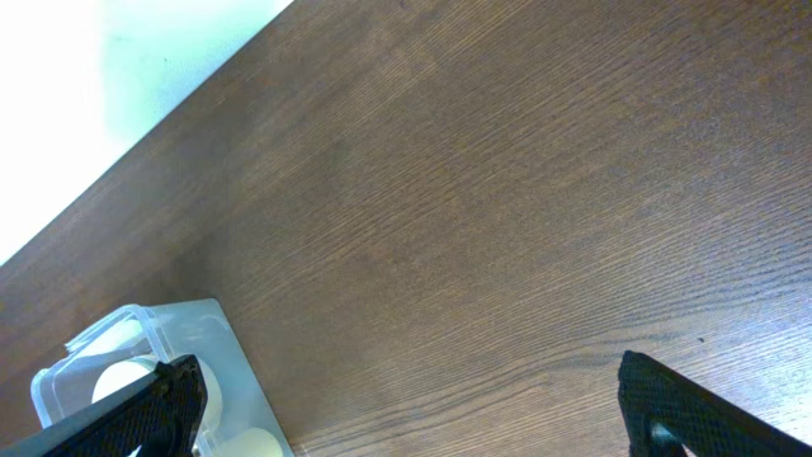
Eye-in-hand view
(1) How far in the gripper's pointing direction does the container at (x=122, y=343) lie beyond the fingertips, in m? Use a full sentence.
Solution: Projected onto the approach axis, the distance from the fingertips to the container at (x=122, y=343) comes to 0.262 m.
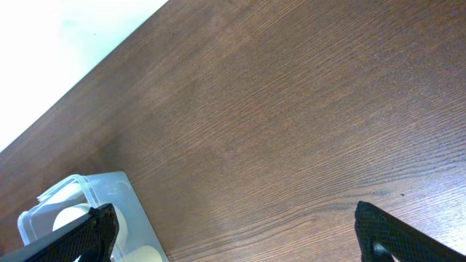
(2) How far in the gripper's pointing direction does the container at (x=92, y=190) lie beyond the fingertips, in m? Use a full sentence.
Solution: Projected onto the approach axis, the distance from the fingertips to the container at (x=92, y=190) comes to 0.215 m.
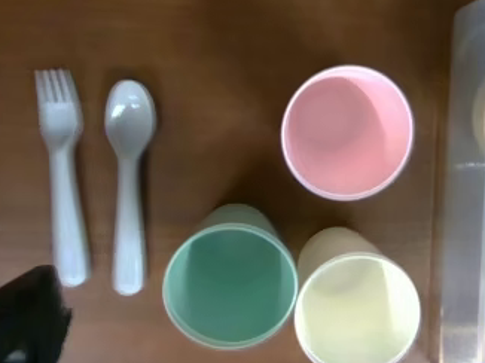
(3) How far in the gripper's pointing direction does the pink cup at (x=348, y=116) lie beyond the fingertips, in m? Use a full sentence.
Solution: Projected onto the approach axis, the distance from the fingertips to the pink cup at (x=348, y=116) comes to 0.217 m.
